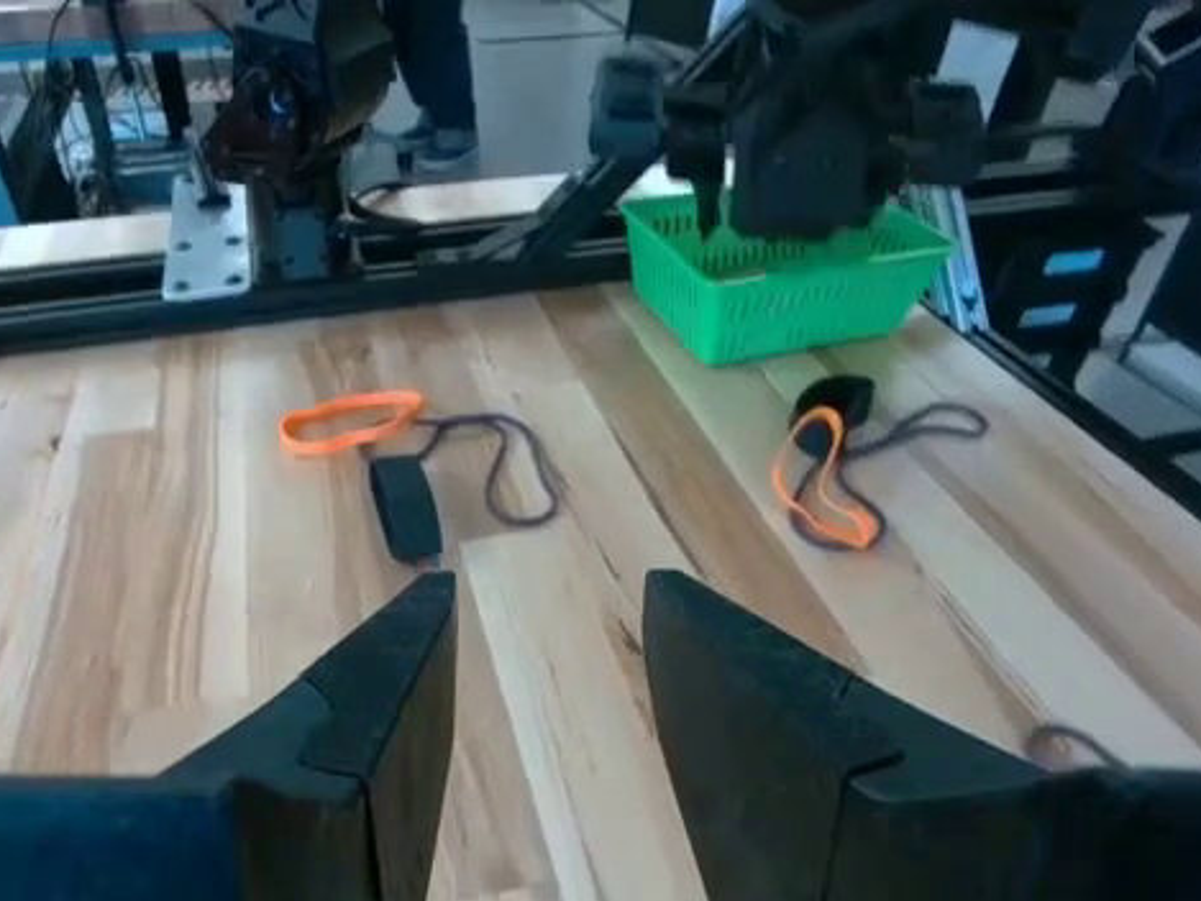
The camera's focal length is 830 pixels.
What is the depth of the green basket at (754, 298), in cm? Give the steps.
True size ≈ 15.8 cm
Opposite edges: (632, 276), (924, 291)
Size in the image = √((924 − 632)² + (291 − 276)²) = 292 px
Depth = focal length × true size ÷ size in the image = 830 × 15.8 ÷ 292 = 44.9 cm
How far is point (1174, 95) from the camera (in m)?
0.550
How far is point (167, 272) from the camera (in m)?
0.489
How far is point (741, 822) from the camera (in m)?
0.077
